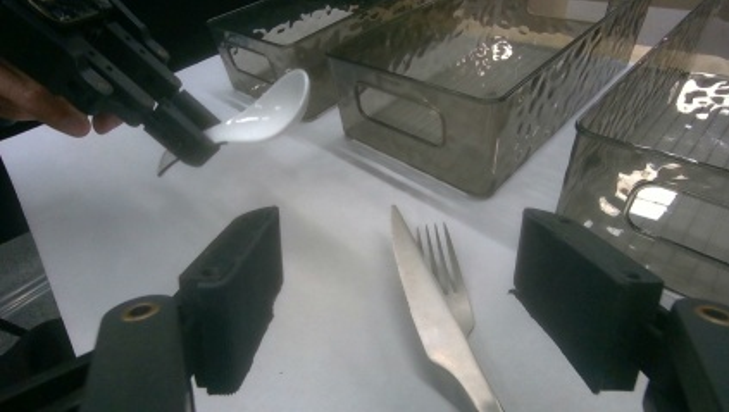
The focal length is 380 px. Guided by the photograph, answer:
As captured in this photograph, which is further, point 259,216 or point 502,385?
point 502,385

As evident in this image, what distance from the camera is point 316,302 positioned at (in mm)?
219

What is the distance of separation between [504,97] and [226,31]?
0.298 m

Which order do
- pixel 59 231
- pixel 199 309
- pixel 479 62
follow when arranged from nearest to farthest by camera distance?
pixel 199 309 < pixel 59 231 < pixel 479 62

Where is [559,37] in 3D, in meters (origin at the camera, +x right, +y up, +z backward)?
(0.213, 0.185, -0.406)

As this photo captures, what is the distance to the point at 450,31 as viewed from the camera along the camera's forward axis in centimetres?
39.0

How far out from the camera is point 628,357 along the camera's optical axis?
0.071 meters

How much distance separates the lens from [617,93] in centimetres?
20.8

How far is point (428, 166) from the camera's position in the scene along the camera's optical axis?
11.00 inches

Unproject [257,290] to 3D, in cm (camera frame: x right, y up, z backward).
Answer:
(-2.3, -1.8, -8.1)

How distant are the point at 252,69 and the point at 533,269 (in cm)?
36.6

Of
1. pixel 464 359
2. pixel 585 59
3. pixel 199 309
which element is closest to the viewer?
pixel 199 309

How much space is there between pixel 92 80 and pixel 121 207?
15.3cm

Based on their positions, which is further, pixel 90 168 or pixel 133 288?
pixel 90 168

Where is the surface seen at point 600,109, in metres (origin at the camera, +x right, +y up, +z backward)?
(0.126, 0.051, -0.198)

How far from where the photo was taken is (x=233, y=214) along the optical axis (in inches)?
11.25

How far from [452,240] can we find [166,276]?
0.190 metres

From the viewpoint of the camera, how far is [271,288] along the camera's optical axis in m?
0.089

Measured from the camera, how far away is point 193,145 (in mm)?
231

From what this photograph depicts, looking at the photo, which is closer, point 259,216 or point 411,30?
point 259,216

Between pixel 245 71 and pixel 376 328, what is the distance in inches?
12.52

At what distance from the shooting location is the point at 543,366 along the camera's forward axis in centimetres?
17.7

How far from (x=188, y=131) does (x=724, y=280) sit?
28.7 centimetres
